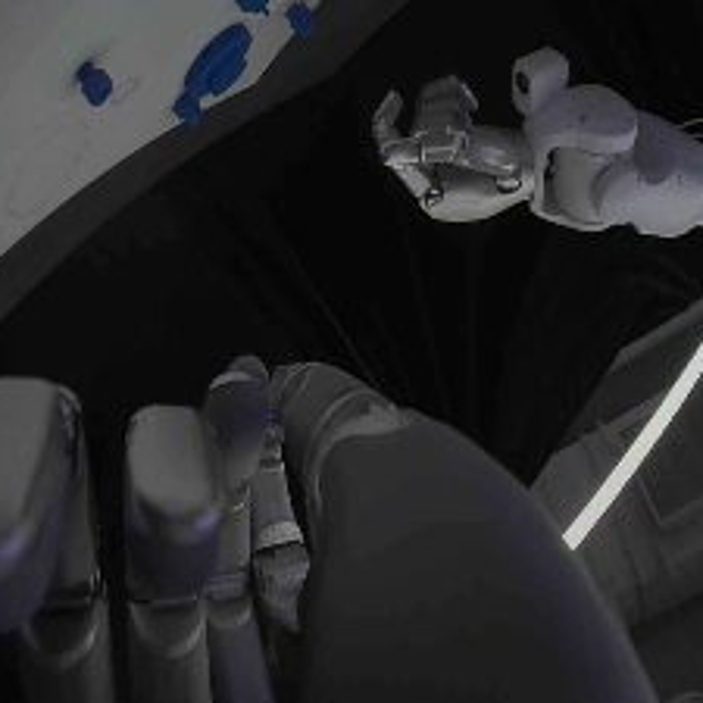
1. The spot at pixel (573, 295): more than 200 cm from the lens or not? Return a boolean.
false
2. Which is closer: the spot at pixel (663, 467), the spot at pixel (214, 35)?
spot at pixel (214, 35)
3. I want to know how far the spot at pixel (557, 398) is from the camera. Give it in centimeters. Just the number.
126.3
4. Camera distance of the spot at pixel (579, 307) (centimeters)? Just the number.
112.9
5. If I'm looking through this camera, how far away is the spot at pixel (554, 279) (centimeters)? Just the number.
105.8
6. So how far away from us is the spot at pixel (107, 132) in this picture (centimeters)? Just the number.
25.0
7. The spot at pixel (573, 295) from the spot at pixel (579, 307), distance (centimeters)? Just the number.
5.1
